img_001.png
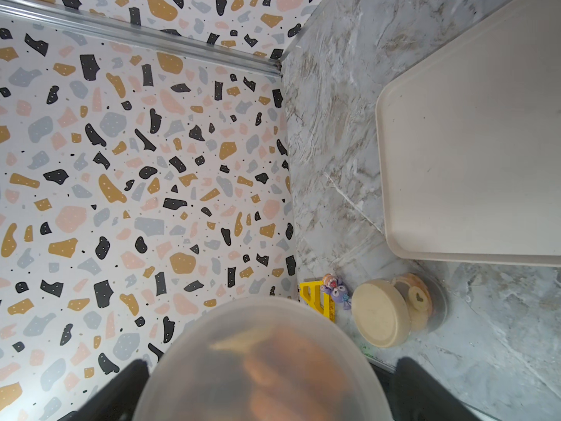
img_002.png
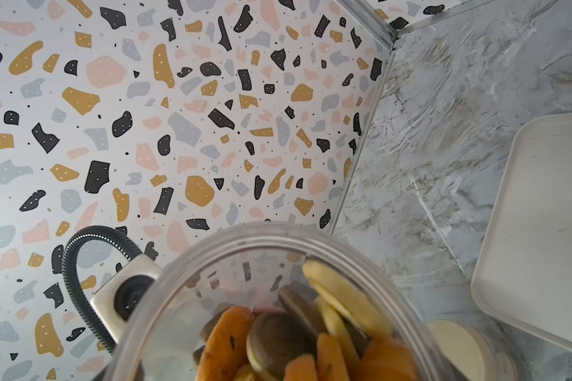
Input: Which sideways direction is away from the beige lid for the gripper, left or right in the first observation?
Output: Left.
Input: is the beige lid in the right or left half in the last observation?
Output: Right.
